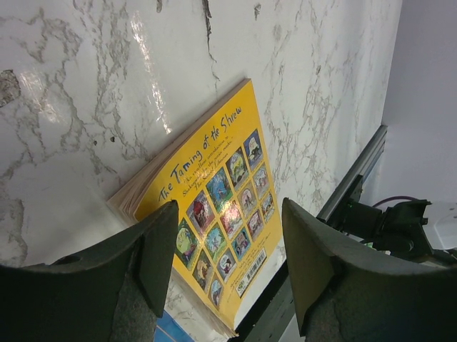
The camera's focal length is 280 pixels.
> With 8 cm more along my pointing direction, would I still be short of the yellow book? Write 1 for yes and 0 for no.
0
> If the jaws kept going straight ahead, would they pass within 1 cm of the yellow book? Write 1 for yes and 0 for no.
0
